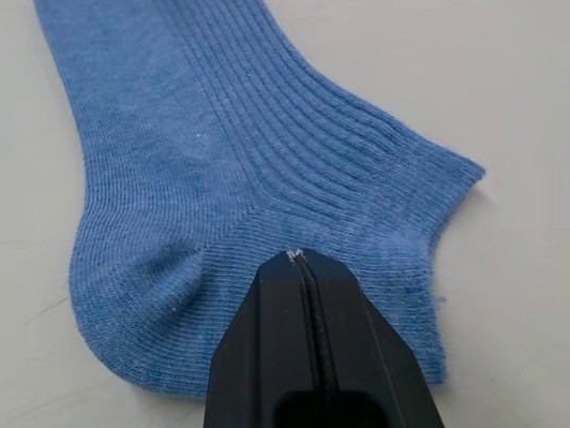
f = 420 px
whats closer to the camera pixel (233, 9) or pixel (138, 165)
Pixel (138, 165)
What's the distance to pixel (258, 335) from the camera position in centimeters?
6.3 cm
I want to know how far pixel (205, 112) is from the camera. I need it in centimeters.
12.9 cm
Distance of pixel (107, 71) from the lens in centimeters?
13.9 cm
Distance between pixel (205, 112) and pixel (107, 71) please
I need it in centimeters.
4.1 cm
